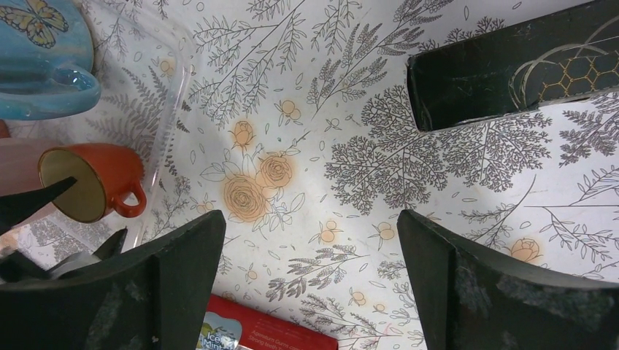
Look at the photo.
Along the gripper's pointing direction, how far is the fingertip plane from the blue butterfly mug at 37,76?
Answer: 12.4 centimeters
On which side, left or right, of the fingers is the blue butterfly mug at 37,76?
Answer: Left
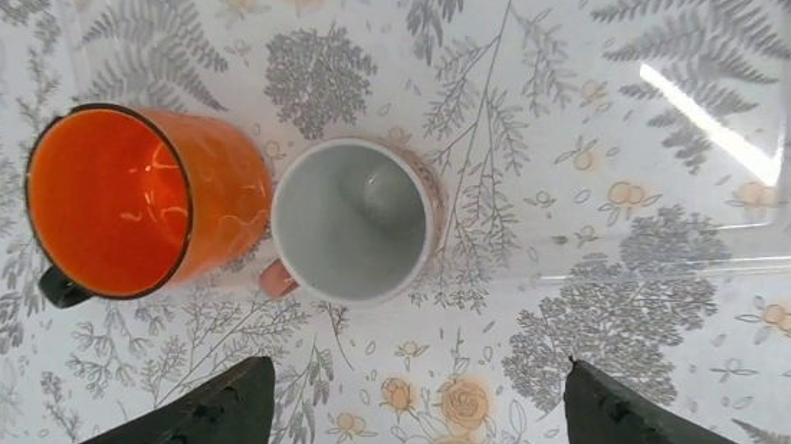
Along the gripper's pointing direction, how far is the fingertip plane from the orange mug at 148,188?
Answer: 18.6 centimeters
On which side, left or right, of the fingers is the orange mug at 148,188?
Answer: Left
